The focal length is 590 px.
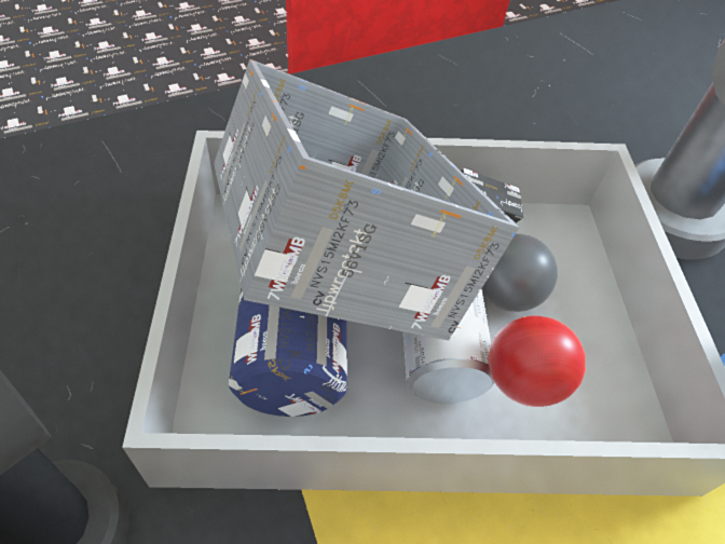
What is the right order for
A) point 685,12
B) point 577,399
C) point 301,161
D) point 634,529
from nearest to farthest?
point 301,161, point 634,529, point 577,399, point 685,12

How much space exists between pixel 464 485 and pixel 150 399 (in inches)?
8.75

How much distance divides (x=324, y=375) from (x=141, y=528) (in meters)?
0.164

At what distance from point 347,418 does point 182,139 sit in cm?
37.0

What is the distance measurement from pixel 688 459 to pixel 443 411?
164 millimetres

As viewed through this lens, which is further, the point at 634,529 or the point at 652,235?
the point at 652,235

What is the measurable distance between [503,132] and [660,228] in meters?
0.239

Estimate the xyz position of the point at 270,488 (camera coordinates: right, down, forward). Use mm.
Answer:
(-66, 154, 416)

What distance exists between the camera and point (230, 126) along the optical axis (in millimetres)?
455

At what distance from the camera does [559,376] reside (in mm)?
380

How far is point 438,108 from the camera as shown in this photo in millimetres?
703

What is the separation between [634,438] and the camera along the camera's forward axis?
1.506 feet

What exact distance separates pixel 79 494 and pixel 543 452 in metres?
0.289

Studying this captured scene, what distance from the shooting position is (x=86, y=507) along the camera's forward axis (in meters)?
0.365

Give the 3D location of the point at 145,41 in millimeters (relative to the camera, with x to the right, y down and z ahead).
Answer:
(-796, -843, 2115)

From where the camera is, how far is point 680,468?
1.287ft

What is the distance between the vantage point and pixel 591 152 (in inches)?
21.95

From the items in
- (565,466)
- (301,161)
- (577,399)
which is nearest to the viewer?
(301,161)

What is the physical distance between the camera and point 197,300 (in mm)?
507

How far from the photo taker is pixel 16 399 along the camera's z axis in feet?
0.789

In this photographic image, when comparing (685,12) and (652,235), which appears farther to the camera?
(685,12)

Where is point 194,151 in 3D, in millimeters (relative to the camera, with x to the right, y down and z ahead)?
(-150, -107, 518)

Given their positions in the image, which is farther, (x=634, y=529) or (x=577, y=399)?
(x=577, y=399)
